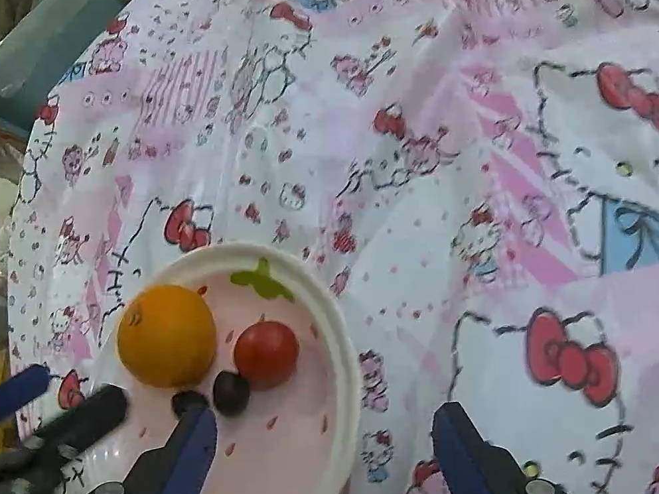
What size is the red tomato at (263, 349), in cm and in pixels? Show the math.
Actual span ≈ 3.3 cm
Edge pixels: (246, 329), (287, 377)
Apparent span = √((287 - 246)² + (377 - 329)²) = 63 px
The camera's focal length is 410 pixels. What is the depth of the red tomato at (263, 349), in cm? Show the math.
Distance = focal length · actual span / apparent span = 410 · 3.3 / 63 = 21.5 cm
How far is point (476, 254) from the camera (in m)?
0.18
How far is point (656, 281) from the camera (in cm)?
13.7
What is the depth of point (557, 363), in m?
0.15
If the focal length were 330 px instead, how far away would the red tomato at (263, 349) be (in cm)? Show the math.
Distance = focal length · actual span / apparent span = 330 · 3.3 / 63 = 17.3 cm
